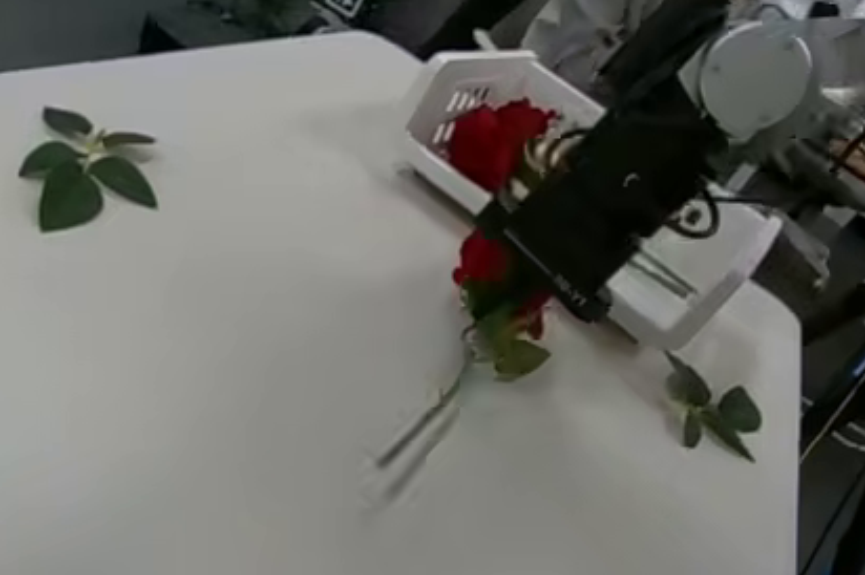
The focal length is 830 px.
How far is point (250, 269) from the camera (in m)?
0.603
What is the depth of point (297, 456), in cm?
47.8
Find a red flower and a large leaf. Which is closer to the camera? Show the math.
Red flower: at (486, 145), depth ≈ 82.6 cm
Large leaf: at (124, 177), depth ≈ 61.1 cm
Compare the depths: 61.1 < 82.6
Answer: large leaf
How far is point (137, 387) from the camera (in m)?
0.463
